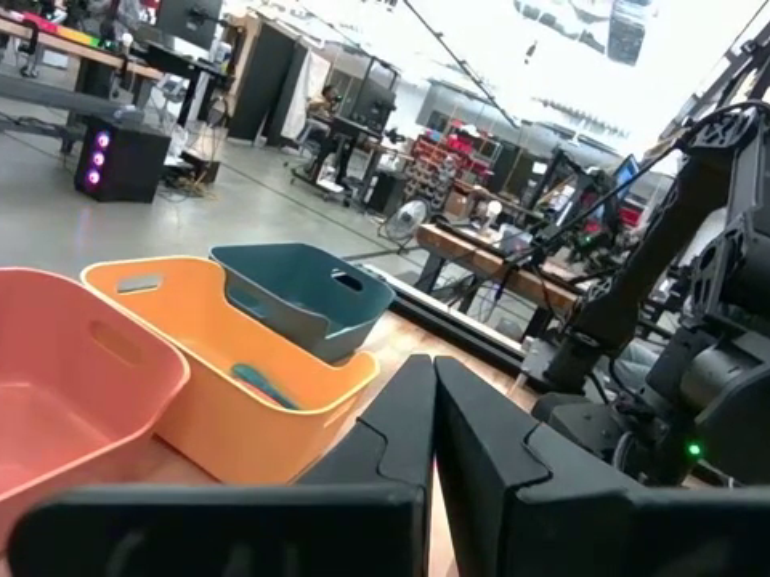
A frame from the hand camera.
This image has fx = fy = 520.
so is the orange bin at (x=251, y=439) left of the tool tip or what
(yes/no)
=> Yes
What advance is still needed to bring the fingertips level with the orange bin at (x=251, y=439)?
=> The orange bin at (x=251, y=439) is 166 mm ahead.
